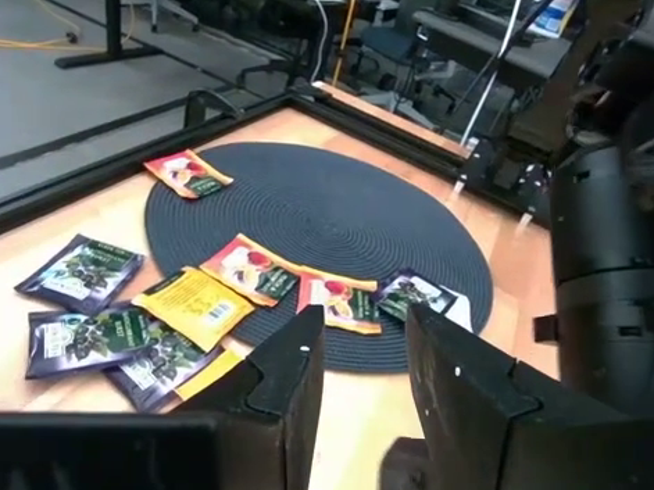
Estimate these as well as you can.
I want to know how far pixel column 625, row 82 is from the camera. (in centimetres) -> 17.7
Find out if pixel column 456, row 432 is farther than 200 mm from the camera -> no
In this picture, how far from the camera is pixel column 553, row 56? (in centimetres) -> 98.9
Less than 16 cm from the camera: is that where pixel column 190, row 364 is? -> no
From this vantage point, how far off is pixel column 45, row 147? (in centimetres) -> 195.7
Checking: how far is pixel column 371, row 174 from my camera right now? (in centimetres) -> 64.1
